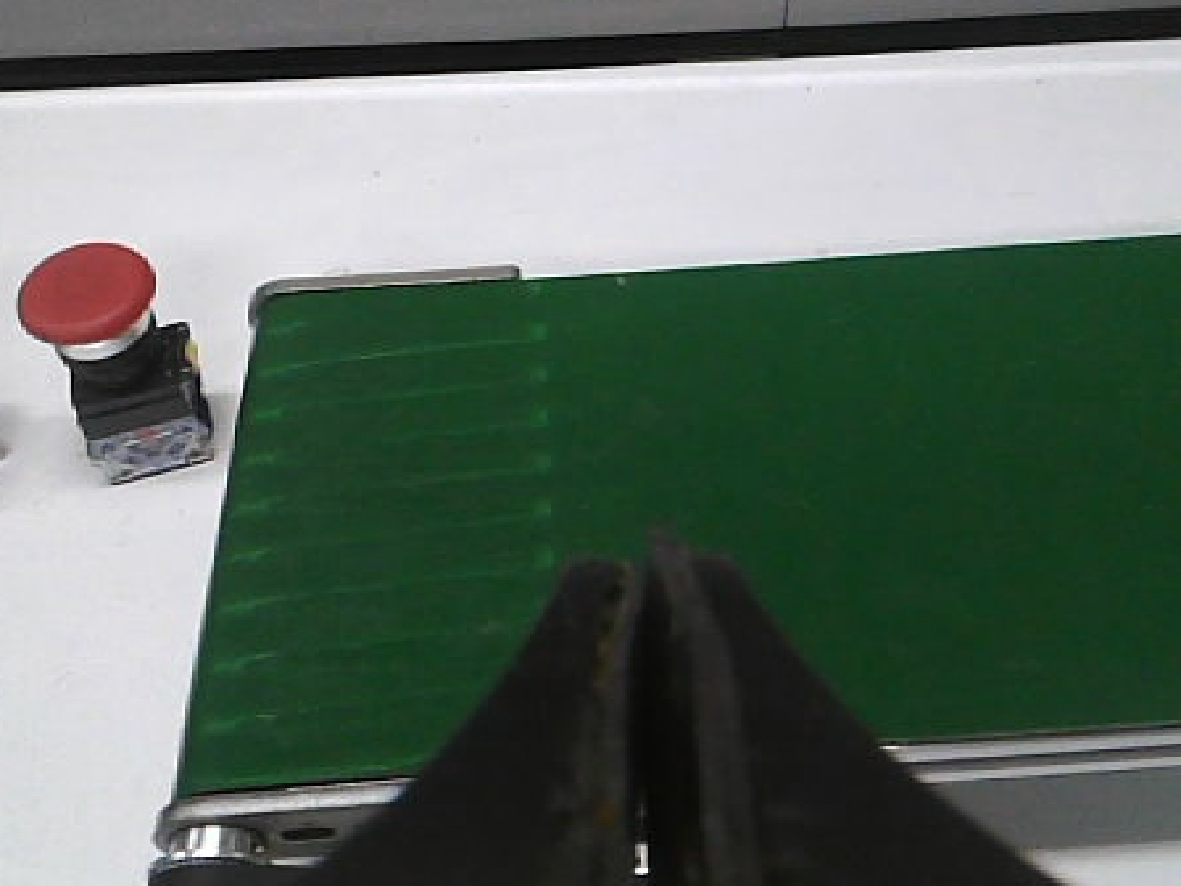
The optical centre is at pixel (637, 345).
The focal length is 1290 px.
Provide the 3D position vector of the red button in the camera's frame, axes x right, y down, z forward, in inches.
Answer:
-6.2, -0.6, 14.7
